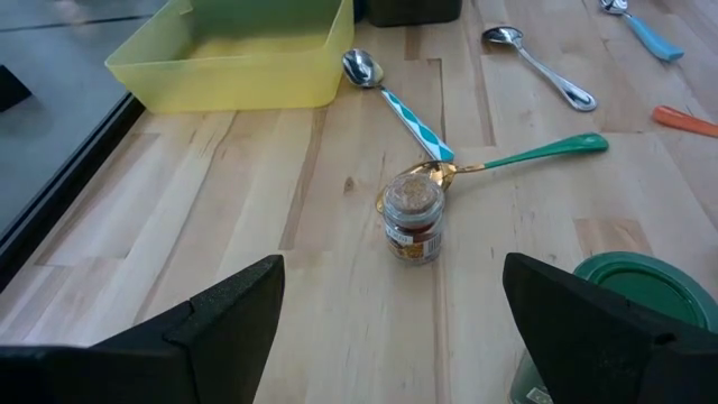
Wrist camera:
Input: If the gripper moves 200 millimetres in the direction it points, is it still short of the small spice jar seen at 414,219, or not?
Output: No.
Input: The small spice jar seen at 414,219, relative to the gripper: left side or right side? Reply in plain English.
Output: Looks like right.
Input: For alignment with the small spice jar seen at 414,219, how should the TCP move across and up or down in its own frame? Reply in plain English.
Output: You'd move 21 millimetres to the right and 28 millimetres down.
